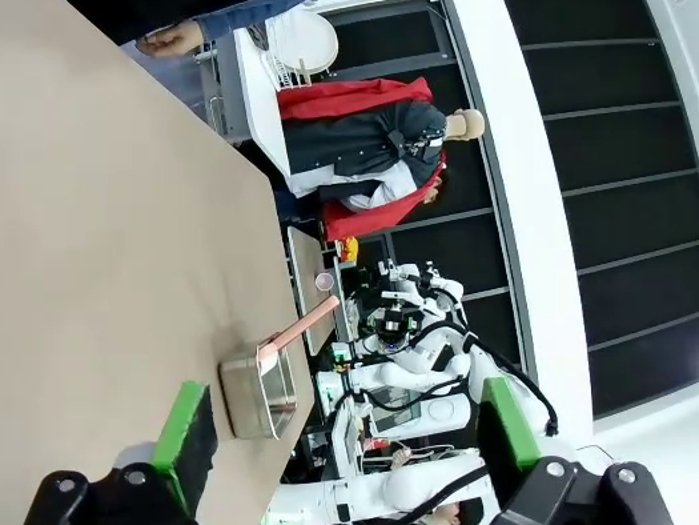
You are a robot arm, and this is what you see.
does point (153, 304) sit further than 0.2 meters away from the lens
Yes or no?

yes

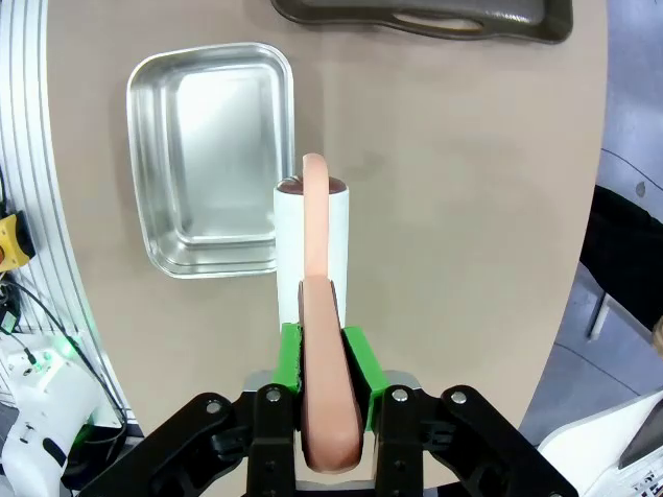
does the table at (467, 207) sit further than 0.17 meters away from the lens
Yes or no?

yes

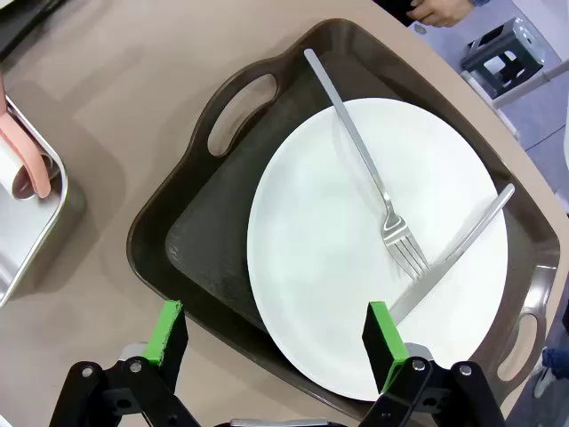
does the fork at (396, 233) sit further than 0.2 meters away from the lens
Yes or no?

yes

